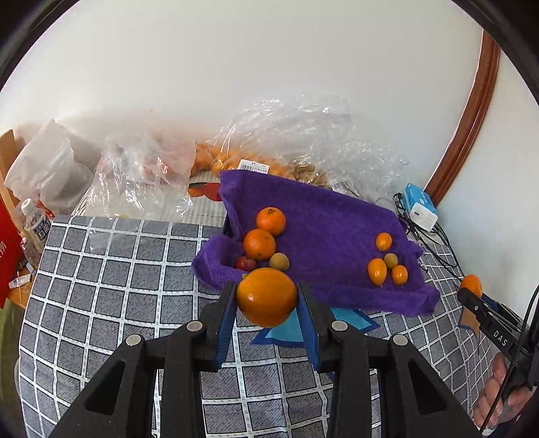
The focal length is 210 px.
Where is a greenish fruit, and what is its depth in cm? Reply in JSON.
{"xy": [391, 259], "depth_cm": 29.9}
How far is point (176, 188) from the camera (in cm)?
26.9
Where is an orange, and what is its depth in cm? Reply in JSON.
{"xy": [266, 296], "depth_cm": 10.0}
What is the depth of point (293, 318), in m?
0.224
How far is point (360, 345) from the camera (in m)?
0.063
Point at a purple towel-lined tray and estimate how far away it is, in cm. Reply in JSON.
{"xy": [330, 216], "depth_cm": 36.8}
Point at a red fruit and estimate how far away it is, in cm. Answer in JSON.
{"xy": [245, 263], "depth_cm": 23.4}
